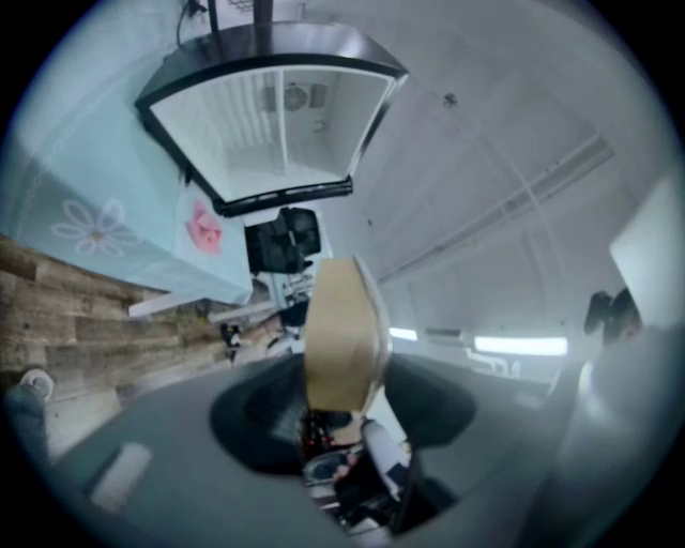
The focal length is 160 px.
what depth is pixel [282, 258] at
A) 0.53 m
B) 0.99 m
B)
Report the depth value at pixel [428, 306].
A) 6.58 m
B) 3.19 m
B)
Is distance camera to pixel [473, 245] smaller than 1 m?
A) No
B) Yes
A)
